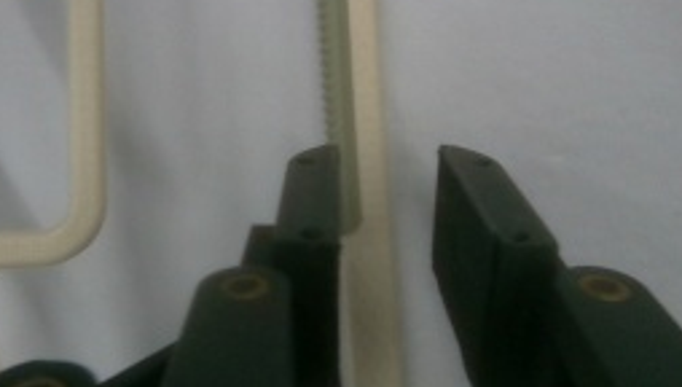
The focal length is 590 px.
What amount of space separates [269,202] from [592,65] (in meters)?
0.075

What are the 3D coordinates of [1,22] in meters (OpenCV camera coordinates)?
(-0.085, -0.043, 0.141)

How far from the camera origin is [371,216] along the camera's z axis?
10.6 cm

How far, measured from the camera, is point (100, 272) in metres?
0.140

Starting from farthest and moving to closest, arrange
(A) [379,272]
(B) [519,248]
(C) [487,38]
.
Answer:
(C) [487,38] → (A) [379,272] → (B) [519,248]

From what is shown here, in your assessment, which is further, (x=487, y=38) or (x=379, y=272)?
(x=487, y=38)

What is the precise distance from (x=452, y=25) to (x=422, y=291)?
0.188ft

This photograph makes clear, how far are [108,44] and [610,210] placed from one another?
11.9 centimetres

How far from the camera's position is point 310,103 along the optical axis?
0.421 feet

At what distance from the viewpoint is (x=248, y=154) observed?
0.437 ft

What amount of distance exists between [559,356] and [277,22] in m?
0.094

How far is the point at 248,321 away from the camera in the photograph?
6.3 cm

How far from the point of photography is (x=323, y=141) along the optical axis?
12.2 centimetres

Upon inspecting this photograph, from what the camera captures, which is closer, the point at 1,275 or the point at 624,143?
the point at 624,143

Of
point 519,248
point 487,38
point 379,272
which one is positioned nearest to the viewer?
point 519,248

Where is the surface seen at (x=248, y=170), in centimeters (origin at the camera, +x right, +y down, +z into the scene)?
(-2.1, -0.5, 13.3)

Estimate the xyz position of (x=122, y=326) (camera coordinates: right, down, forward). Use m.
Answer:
(-0.052, 0.031, 0.140)

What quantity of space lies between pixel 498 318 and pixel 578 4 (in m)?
0.079

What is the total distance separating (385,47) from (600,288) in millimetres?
73

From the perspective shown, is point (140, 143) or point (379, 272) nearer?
point (379, 272)

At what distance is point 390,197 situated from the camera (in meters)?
0.110

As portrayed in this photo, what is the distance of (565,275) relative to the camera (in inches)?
2.87

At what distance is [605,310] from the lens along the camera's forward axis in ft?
0.218
